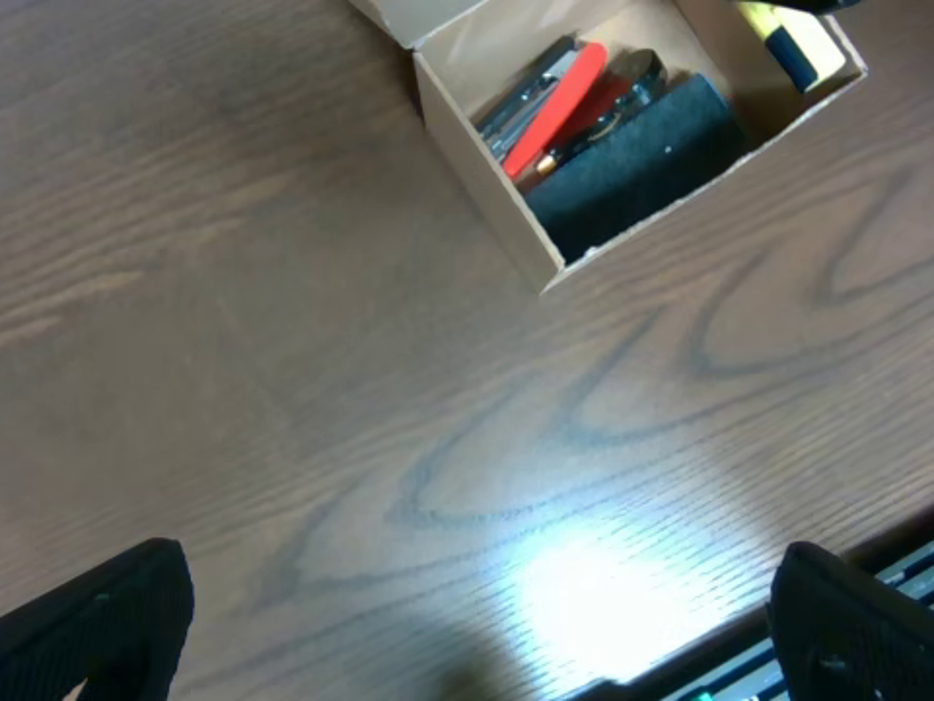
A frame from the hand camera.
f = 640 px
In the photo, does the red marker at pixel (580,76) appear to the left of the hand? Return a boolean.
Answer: False
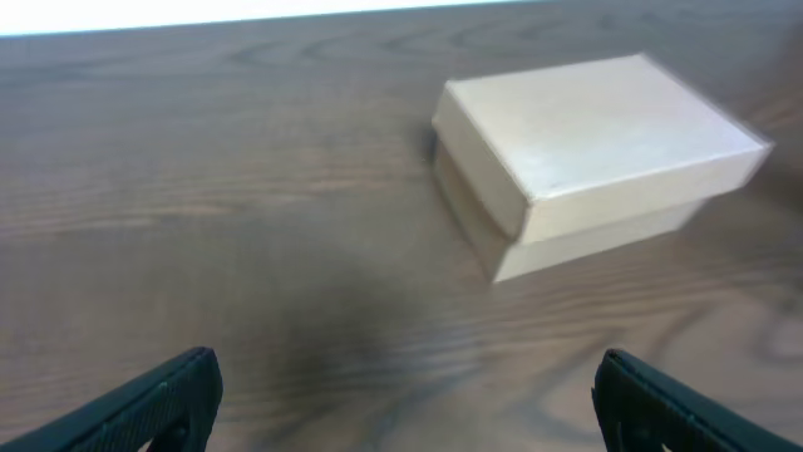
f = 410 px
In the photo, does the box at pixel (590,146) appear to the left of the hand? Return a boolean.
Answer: False
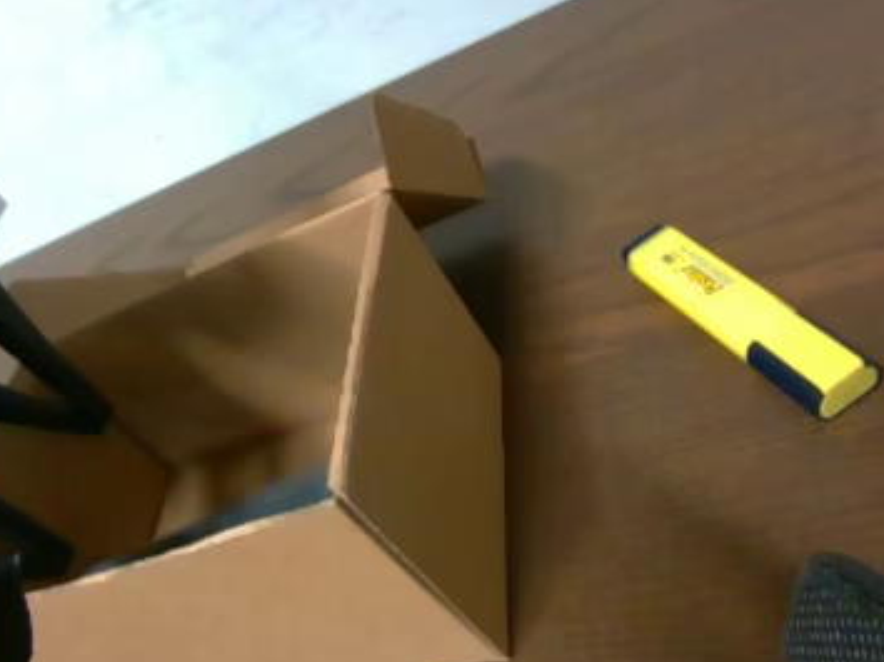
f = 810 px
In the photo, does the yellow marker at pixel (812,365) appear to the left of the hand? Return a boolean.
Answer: False
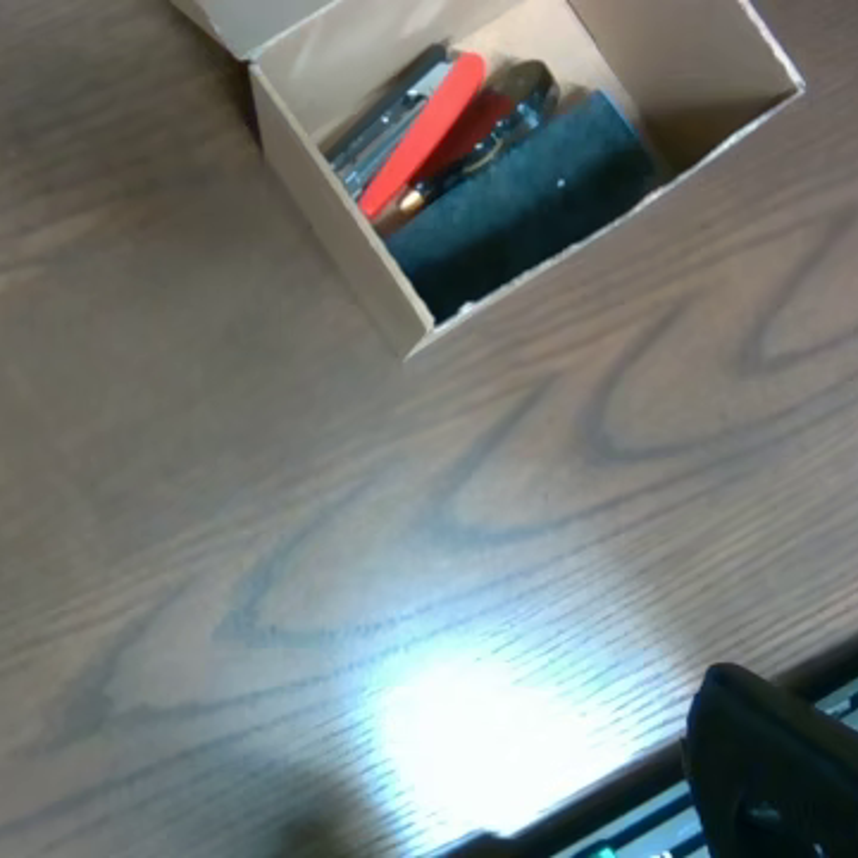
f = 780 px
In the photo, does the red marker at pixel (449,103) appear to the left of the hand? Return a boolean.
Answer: False
